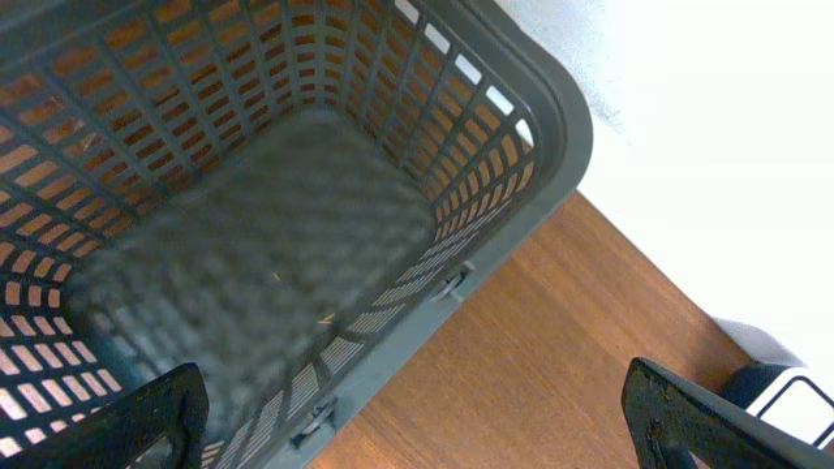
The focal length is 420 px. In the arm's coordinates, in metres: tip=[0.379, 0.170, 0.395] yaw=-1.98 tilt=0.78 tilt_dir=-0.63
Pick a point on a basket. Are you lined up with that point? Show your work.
Basket: pixel (274, 155)
Spot straight below the gripper: (363, 373)
Error right in the picture: about -0.093 m
Error up in the picture: about 0.235 m
Picture right, in the arm's axes = (cos(yaw), sin(yaw)) = (cos(-1.98), sin(-1.98)) = (-0.398, -0.917)
Picture up, in the arm's axes = (-sin(yaw), cos(yaw)) = (0.917, -0.398)
Move = error right * picture right + error up * picture up = -0.093 * (-0.398, -0.917) + 0.235 * (0.917, -0.398) = (0.253, -0.008) m
Target = tip + move = (0.379, 0.170) + (0.253, -0.008) = (0.632, 0.162) m
Length of the move = sqrt(0.253^2 + (-0.008)^2) = 0.253 m
Lined up (within 0.02 m)? 0.253 >= 0.02, so no
